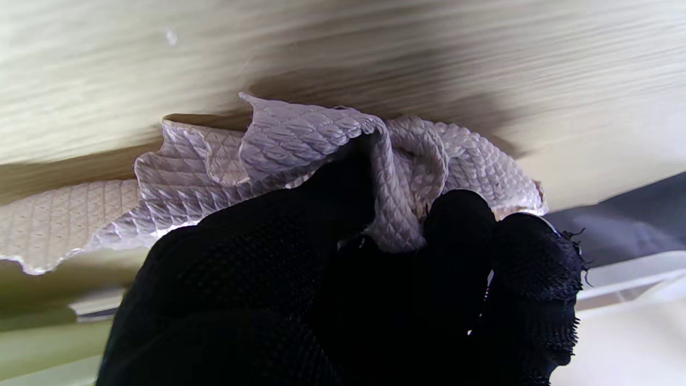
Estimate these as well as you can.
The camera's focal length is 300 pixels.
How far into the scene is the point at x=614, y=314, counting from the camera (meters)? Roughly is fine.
about 0.40 meters
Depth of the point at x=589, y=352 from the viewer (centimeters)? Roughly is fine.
about 39 centimeters
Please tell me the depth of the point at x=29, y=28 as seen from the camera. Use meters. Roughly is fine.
about 0.04 meters
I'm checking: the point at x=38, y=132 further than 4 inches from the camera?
no
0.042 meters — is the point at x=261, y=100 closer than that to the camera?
no
